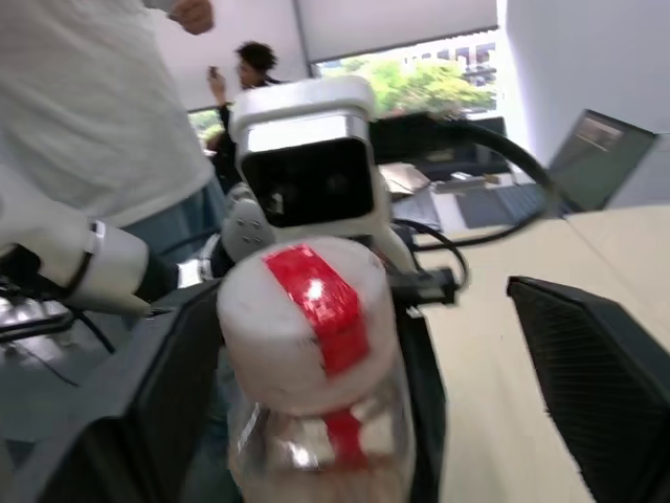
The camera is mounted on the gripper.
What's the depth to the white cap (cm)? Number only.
8
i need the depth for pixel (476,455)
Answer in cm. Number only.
31
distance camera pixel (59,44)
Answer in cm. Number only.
68
